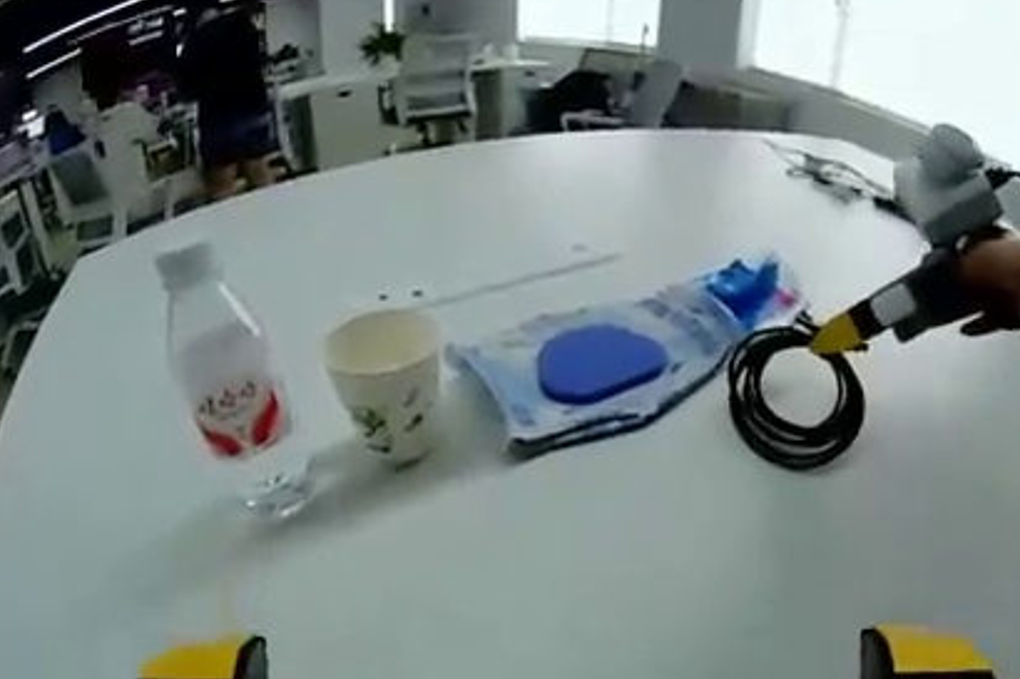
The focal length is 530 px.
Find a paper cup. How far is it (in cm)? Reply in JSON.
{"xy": [381, 389], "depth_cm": 27.9}
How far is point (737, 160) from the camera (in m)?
0.996
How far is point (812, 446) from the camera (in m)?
0.341
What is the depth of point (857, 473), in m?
0.335
